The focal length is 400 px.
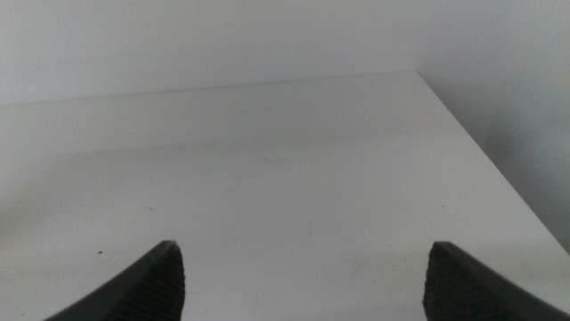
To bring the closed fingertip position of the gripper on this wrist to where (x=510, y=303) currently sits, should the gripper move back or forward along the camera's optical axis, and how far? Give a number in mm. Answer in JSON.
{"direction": "back", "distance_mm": 37}

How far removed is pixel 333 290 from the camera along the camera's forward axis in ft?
0.988

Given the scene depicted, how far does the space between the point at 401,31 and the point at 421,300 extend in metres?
0.433

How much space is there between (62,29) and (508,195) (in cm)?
60.3

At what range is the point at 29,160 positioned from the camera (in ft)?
1.566

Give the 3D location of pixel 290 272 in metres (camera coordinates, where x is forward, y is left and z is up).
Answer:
(0.319, -0.004, -0.089)

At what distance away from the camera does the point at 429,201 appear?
37.9 centimetres

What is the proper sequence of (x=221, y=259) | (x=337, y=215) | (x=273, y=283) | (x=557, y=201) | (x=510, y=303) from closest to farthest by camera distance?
(x=510, y=303) → (x=273, y=283) → (x=221, y=259) → (x=337, y=215) → (x=557, y=201)

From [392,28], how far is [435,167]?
0.267 metres

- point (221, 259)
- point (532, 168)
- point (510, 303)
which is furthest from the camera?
point (532, 168)

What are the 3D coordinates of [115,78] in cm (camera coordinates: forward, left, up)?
(61.9, 26.0, 12.3)

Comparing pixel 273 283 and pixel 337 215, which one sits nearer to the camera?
pixel 273 283

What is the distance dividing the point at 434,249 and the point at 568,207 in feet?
1.684

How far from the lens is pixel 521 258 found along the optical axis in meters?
0.314

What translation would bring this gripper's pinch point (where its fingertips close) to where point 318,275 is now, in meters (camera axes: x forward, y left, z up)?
(0.195, -0.019, -0.059)

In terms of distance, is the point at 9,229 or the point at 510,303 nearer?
the point at 510,303

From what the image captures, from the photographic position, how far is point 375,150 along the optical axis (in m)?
0.459

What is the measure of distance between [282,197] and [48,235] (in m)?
0.218

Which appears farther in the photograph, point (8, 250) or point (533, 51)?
point (533, 51)

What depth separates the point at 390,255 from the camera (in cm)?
32.6

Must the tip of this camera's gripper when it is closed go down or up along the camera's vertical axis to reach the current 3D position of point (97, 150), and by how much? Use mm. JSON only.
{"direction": "up", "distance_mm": 43}

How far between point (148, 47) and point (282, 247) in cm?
40.2

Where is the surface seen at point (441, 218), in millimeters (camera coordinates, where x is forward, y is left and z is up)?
(359, -138, -52)

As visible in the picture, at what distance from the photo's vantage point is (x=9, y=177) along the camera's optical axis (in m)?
0.449

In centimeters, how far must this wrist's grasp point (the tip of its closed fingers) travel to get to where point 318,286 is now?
19.8

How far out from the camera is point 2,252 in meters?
0.356

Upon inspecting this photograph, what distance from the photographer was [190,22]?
57.8 centimetres
